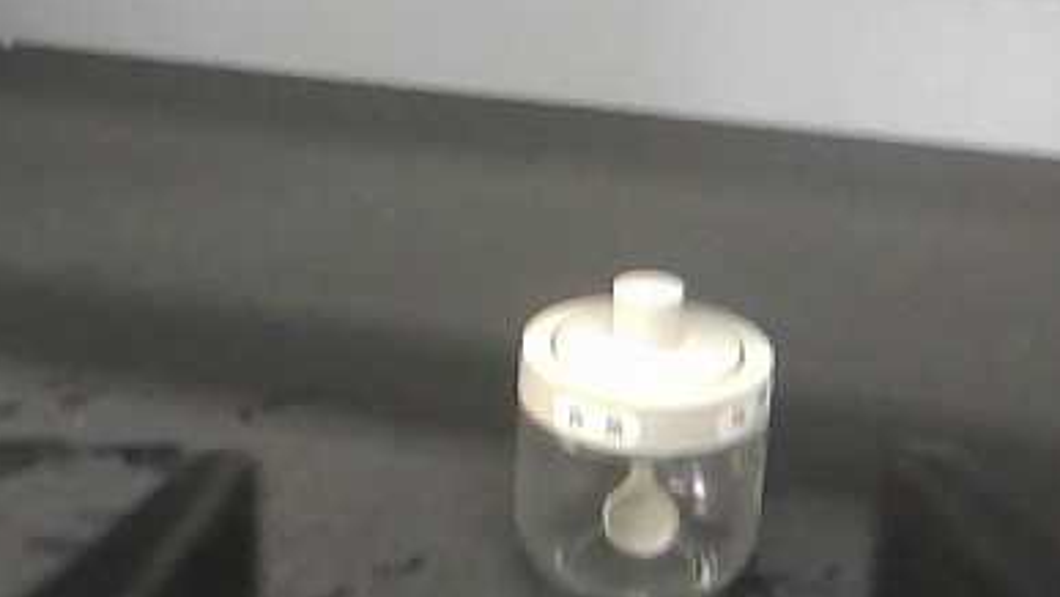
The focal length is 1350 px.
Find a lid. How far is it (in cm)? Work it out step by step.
Position in the image: (653, 373)
Edges: (521, 362), (773, 362)
Span in pixels = 773 − 521 = 252 px
Actual span ≈ 7.9 cm
Depth = focal length × actual span / span in pixels = 1350 × 7.9 / 252 = 42.3 cm
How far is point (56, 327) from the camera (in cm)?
61.5
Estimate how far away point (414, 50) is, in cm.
104.4
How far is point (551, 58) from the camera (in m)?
1.016
